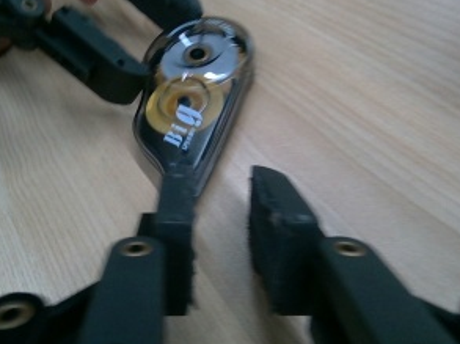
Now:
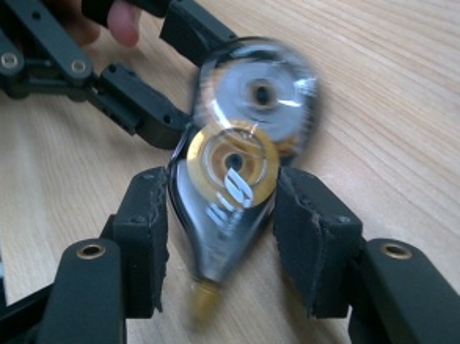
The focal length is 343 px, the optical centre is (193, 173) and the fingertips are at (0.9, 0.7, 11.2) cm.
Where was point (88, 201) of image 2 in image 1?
[52, 176]
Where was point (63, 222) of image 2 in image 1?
[26, 197]
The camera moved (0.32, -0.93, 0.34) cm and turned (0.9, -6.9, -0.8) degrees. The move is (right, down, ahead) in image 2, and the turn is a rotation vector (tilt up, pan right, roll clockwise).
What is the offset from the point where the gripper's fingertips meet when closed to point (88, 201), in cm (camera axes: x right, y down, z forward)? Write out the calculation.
Same point in image 1: (52, 176)
Lens distortion: small
Corrected for the turn = (52, 176) rotated by (-0.9, 6.9, 0.8) degrees = (98, 180)
Shift in y = 180 − 201 = -21 px
Pixels from centre = 180 − 173 = 7 px
Depth = (focal length × move down − pixels from centre × move ahead) / shift = (343 × (-0.93) − 7 × 0.34) / (-21) = (-318.99 − 2.38) / (-21) = -321.37 / (-21) = 15.3 cm
Right of the camera = (x − centre x) × depth / focal length = (88 − 193) × 15.3 / 343 = -4.7 cm
Down from the camera = (y − centre y) × depth / focal length = (201 − 173) × 15.3 / 343 = 1.2 cm
From the fingertips = (right, down, depth) − fingertips = (-4.7, 1.2, 15.3) − (0.9, 0.7, 11.2) = (-5.6, 0.5, 4.1) cm
Between the fingers? no
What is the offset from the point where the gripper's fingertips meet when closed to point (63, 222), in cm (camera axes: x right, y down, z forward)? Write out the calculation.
Same point in image 1: (26, 197)
Lens distortion: small
Corrected for the turn = (26, 197) rotated by (-0.9, 6.9, 0.8) degrees = (74, 199)
Shift in y = 199 − 222 = -23 px
Pixels from centre = 199 − 173 = 26 px
Depth = (focal length × move down − pixels from centre × move ahead) / shift = (343 × (-0.93) − 26 × 0.34) / (-23) = (-318.99 − 8.84) / (-23) = -327.83 / (-23) = 14.3 cm
Right of the camera = (x − centre x) × depth / focal length = (63 − 193) × 14.3 / 343 = -5.4 cm
Down from the camera = (y − centre y) × depth / focal length = (222 − 173) × 14.3 / 343 = 2.0 cm
From the fingertips = (right, down, depth) − fingertips = (-5.4, 2.0, 14.3) − (0.9, 0.7, 11.2) = (-6.3, 1.3, 3.1) cm
Between the fingers? no
